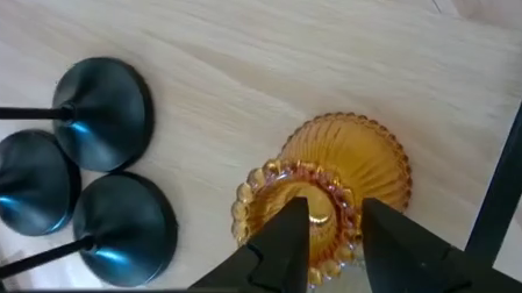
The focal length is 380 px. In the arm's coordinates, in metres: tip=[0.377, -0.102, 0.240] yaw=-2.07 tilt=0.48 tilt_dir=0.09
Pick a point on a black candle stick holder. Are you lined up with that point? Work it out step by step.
Black candle stick holder: at (31, 186)
Where the gripper would land: (336, 213)
Error right in the image ≈ -0.195 m
Error up in the image ≈ 0.002 m
Image right, in the arm's axes = (cos(yaw), sin(yaw)) = (cos(-2.07), sin(-2.07)) = (-0.479, -0.878)
Image up, in the arm's axes = (-sin(yaw), cos(yaw)) = (0.878, -0.479)
Move = error right · image right + error up · image up = -0.195 · (-0.479, -0.878) + 0.002 · (0.878, -0.479) = (0.095, 0.170) m
Goal = tip + move = (0.377, -0.102) + (0.095, 0.170) = (0.472, 0.068) m
Length of the move = √(0.095² + 0.170²) = 0.195 m
Lined up (within 0.02 m)? 0.195 ≥ 0.02, so no
